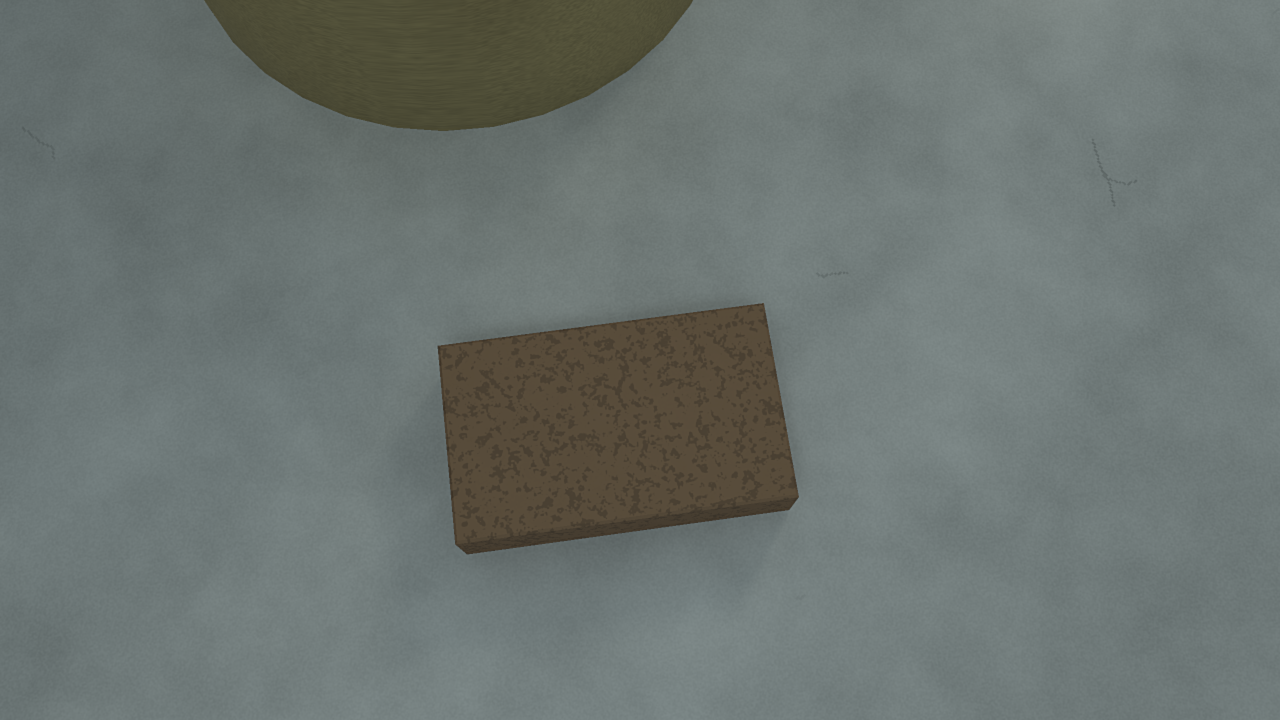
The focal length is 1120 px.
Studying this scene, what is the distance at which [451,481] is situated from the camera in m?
0.319

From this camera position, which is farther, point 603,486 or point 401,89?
point 401,89

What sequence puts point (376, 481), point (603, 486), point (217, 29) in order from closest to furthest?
point (603, 486), point (376, 481), point (217, 29)

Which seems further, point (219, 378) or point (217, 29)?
point (217, 29)

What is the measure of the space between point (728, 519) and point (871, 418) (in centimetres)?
5.5

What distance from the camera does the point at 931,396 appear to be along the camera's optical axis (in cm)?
35.0

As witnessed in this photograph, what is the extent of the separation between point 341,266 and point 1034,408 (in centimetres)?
22.4

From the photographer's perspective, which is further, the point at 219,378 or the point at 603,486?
the point at 219,378

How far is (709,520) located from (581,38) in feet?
0.501

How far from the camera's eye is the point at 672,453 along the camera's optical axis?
0.321 metres

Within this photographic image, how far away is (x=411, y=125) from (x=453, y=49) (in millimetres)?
52

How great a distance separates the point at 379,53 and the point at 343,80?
0.089 ft

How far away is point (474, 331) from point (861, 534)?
13.6 cm

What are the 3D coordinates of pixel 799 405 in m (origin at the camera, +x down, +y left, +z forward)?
(0.014, -0.050, 0.350)

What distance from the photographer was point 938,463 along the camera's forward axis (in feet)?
1.129

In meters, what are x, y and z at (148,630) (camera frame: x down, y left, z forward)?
(0.080, 0.144, 0.330)

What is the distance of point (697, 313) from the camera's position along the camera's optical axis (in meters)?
0.333

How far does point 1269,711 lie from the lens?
1.059 ft

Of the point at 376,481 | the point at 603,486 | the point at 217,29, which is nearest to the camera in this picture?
the point at 603,486

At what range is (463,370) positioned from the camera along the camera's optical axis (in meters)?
0.328

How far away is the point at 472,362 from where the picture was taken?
32.9cm

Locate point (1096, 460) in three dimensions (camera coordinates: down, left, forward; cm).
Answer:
(3.1, -14.0, 34.4)

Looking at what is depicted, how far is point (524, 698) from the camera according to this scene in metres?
0.324
